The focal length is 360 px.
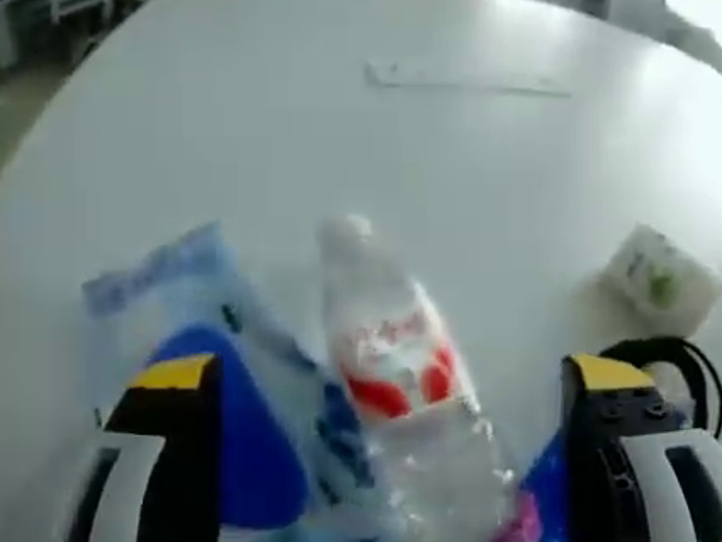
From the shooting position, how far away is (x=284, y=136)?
0.286 m

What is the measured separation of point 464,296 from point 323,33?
1.363 ft

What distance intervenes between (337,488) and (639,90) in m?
0.740

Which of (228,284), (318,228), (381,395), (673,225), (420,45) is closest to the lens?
(381,395)

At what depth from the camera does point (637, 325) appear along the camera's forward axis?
0.206 m

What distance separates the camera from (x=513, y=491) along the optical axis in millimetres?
150

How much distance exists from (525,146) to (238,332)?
29.6 cm

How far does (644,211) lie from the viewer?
0.273 metres

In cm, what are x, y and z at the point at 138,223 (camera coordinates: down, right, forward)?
(-2.7, -16.2, 22.5)

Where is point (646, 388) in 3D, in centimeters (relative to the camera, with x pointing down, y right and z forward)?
(3.9, 8.1, 7.7)

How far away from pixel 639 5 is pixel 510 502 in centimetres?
162.9

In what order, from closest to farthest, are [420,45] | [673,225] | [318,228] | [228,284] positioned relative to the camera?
[228,284], [318,228], [673,225], [420,45]

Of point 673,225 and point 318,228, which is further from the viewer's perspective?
point 673,225

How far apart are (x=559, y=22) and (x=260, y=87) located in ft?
2.582

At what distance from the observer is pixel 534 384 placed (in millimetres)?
185

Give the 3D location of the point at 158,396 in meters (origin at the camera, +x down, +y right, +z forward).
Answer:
(0.038, -0.058, 0.088)

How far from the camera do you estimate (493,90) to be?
14.31 inches

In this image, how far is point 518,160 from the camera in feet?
0.963

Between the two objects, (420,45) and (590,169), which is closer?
(590,169)

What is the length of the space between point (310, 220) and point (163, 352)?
0.128m

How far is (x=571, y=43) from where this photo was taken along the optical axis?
0.543 m

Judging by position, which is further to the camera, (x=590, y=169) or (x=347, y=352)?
(x=590, y=169)

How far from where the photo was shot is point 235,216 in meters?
0.236
